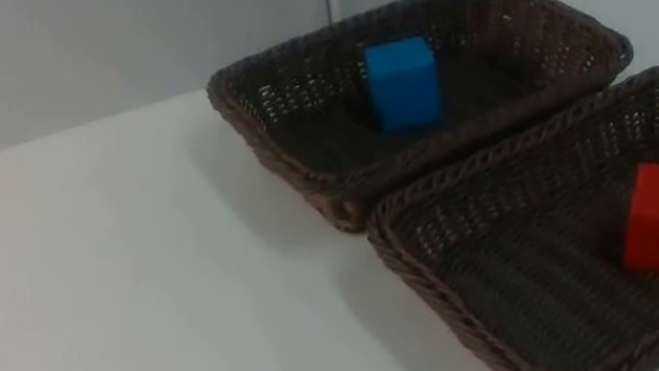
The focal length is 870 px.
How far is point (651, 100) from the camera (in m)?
0.636
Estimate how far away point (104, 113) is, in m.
0.766
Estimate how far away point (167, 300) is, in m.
0.596
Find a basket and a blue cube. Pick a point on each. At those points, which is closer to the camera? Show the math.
Basket: pixel (507, 239), depth ≈ 59.5 cm
Blue cube: pixel (400, 67), depth ≈ 66.1 cm
Compare the depths: 59.5 < 66.1
Closer: basket
